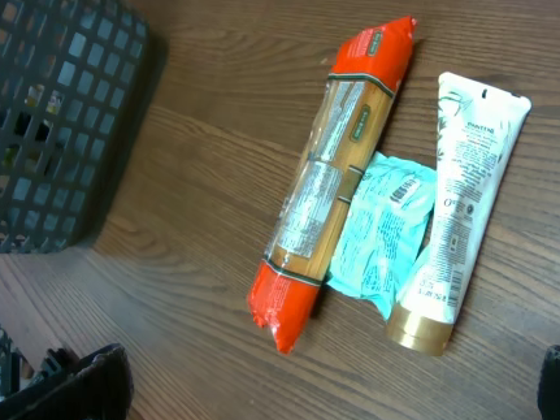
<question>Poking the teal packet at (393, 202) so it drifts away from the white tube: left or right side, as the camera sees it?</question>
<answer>right</answer>
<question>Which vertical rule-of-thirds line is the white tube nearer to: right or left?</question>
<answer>right</answer>
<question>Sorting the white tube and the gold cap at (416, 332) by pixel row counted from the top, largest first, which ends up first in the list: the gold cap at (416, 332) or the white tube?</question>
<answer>the gold cap</answer>
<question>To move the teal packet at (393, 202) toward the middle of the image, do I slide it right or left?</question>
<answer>left</answer>
